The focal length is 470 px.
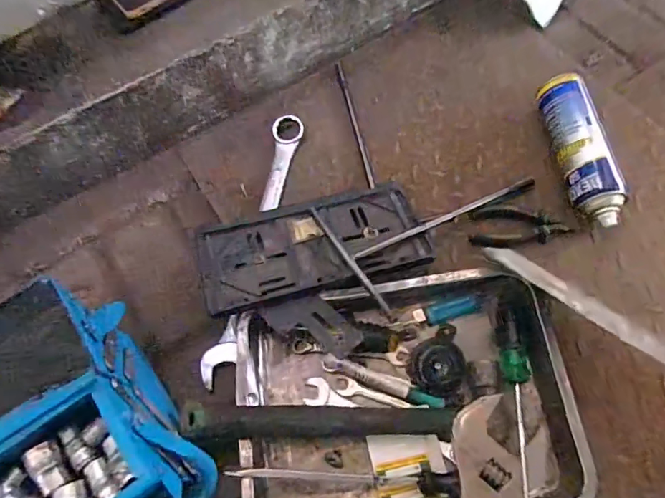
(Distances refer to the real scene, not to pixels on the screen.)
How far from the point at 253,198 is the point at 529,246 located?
0.38 meters

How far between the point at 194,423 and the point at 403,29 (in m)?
0.67

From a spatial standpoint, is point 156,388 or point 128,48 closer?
point 156,388

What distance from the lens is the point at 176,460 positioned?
0.41 metres

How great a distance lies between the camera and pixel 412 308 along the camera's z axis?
0.58m

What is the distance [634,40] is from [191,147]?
0.74 m

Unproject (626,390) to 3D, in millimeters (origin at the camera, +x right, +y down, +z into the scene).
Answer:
(332, 159, 534)

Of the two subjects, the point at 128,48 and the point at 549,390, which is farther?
the point at 128,48

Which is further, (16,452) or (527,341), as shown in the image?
(527,341)

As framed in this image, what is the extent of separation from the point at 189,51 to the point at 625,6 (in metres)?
0.73

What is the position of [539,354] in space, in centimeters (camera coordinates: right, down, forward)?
(23.7, 12.1, 54.3)

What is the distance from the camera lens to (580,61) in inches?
29.89

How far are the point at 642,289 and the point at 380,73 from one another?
48.3cm

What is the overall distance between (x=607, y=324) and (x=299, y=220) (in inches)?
14.57

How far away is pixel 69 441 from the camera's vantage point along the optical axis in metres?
0.39

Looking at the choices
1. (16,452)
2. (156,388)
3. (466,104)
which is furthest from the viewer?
(466,104)

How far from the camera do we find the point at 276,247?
60.0cm

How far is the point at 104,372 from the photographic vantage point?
400 mm

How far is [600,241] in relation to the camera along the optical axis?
616 millimetres

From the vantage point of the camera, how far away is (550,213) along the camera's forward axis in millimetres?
634

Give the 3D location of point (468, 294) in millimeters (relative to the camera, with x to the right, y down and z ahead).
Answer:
(166, 56, 578)

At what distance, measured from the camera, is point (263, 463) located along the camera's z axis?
1.665ft

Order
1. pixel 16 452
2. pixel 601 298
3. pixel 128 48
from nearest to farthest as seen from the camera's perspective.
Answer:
pixel 16 452
pixel 601 298
pixel 128 48
